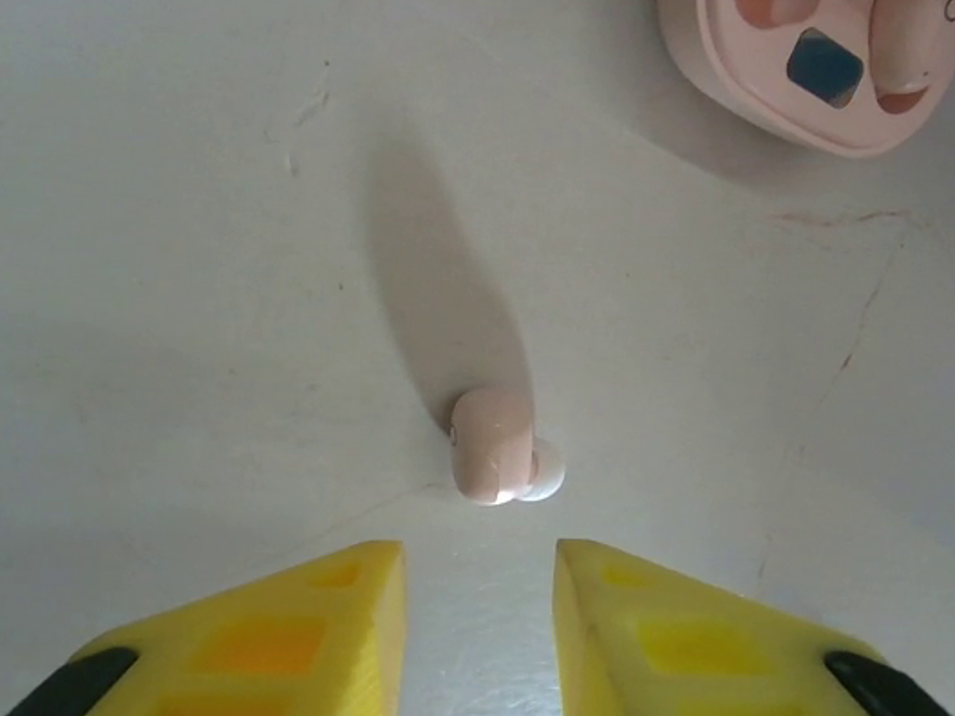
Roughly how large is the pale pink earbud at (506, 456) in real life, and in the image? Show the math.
True size: about 2.1 cm
Edges: (500, 386), (511, 501)
Apparent size = sqrt((511 - 500)^2 + (501 - 386)^2) = 116 px
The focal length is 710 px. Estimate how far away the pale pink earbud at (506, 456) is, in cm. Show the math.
Depth = focal length * true size / apparent size = 710 * 2.1 / 116 = 12.9 cm
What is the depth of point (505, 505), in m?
0.14
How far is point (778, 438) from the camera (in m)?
0.17
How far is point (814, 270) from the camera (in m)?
0.15
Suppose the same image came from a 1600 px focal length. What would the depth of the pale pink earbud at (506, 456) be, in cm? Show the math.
Depth = focal length * true size / apparent size = 1600 * 2.1 / 116 = 29.0 cm
